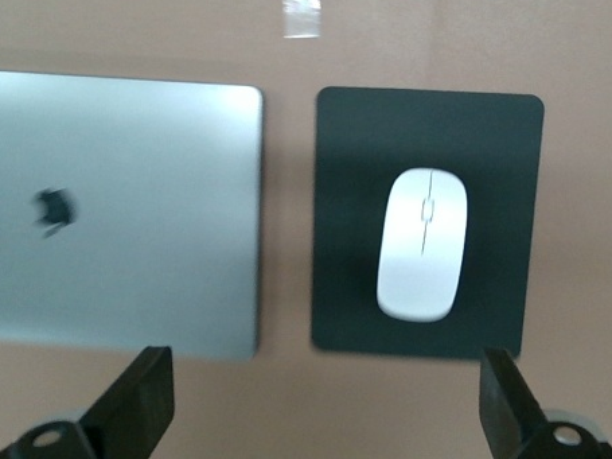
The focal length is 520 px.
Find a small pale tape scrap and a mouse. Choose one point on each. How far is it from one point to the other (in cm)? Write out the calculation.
Small pale tape scrap: at (301, 14), depth: about 36.7 cm
Mouse: at (424, 244), depth: about 37.7 cm
Offset in the image plane: about 18.5 cm
Depth offset = 37.7 - 36.7 = 1.0 cm
Straight-line distance = sqrt(offset in the image plane^2 + depth offset^2) = sqrt(18.5^2 + 1.0^2) = 18.5 cm
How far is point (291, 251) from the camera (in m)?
0.398
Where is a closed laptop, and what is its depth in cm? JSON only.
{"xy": [89, 212], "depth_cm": 38.9}
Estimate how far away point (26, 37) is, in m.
0.380
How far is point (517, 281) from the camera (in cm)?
39.1
